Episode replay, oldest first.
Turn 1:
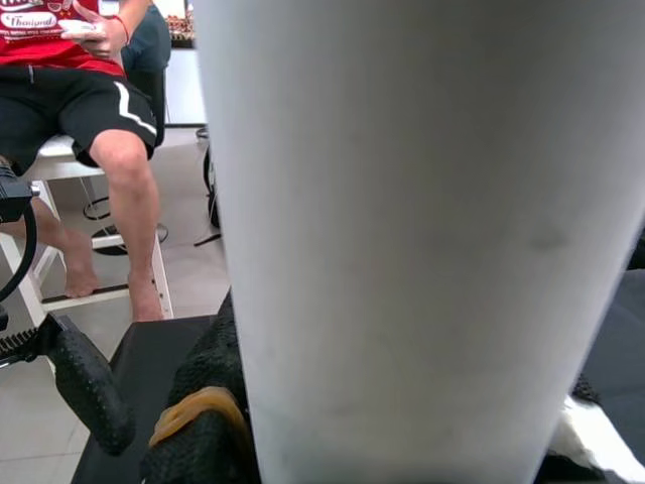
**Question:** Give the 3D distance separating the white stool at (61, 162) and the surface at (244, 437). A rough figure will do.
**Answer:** Roughly 112 centimetres.

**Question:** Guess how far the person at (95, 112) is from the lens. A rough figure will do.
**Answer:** It's 96 centimetres away.

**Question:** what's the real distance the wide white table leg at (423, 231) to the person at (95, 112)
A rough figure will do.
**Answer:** 111 centimetres

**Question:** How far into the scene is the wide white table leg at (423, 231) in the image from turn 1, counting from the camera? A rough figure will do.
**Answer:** It's about 5 centimetres away.

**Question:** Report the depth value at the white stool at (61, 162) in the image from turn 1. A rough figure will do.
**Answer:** Maybe 97 centimetres.

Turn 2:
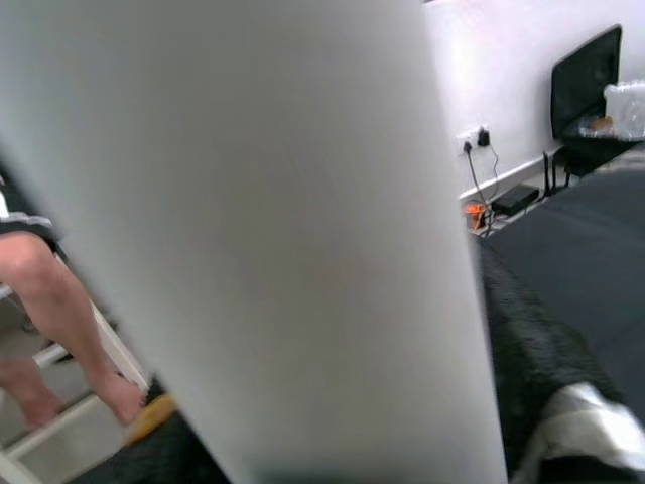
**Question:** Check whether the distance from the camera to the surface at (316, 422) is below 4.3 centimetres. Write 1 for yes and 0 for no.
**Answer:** 0

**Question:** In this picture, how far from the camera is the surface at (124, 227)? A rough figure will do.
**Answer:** Approximately 5 centimetres.

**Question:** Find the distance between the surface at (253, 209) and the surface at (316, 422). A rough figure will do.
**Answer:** Just about 3 centimetres.

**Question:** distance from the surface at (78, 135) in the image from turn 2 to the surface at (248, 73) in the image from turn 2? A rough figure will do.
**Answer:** Best guess: 2 centimetres.

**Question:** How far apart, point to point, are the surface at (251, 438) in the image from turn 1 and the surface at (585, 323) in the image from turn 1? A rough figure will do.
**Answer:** Best guess: 5 centimetres.

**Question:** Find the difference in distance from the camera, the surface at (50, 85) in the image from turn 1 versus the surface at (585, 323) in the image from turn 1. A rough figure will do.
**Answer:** About 91 centimetres.

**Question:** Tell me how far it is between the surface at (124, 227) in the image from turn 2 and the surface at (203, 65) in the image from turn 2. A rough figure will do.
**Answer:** Close to 2 centimetres.

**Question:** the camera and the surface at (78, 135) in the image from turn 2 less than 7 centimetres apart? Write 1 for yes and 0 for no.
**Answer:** 1

